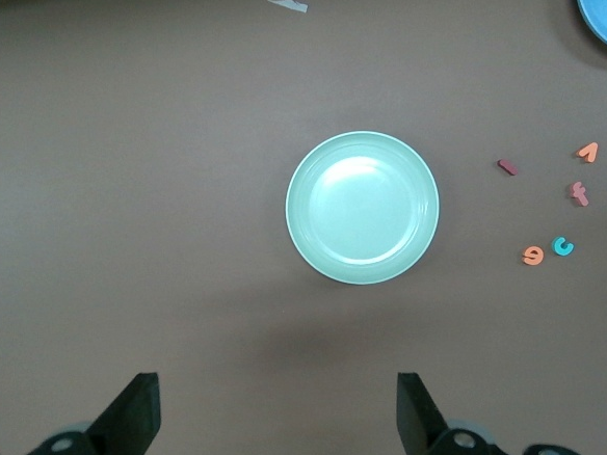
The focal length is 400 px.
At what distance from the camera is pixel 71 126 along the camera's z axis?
0.546m

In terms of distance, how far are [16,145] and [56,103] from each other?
8.3cm

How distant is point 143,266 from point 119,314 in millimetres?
78

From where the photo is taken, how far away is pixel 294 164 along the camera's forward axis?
0.541 metres

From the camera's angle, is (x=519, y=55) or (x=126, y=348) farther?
(x=126, y=348)

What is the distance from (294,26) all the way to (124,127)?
0.265m

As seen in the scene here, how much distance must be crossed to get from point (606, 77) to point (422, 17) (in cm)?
25.2

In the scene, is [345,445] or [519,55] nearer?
[519,55]

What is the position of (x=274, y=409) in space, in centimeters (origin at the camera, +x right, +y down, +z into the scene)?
(-4.0, 25.8, 56.7)

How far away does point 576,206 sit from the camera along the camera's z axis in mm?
533

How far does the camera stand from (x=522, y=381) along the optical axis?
1.813ft

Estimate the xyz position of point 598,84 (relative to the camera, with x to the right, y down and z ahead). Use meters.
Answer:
(0.385, -0.187, 0.520)

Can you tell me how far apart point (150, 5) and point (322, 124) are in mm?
277

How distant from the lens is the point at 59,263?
56.1cm

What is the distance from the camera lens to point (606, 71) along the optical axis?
519mm

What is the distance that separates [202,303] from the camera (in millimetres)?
559

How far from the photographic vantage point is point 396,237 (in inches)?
21.10

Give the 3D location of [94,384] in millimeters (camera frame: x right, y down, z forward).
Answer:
(-300, 226, 572)

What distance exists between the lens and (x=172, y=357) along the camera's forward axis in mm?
566

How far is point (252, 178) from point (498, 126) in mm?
334
